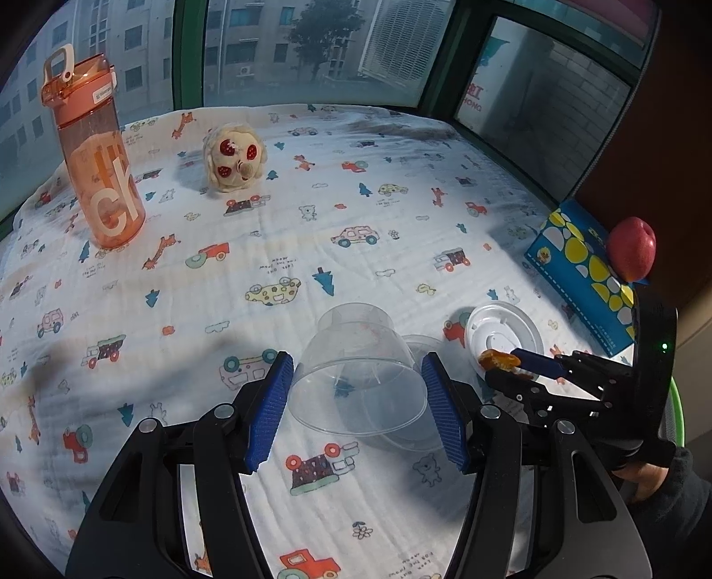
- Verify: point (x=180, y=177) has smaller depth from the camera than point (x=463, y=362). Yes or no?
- No
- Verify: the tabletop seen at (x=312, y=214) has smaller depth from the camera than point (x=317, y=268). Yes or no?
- No
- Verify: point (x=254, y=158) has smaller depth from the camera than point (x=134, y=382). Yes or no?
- No
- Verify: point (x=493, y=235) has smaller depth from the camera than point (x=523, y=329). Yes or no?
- No
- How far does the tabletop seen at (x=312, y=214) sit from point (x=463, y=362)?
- 8.9 inches
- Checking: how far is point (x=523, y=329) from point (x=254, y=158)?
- 14.0 inches
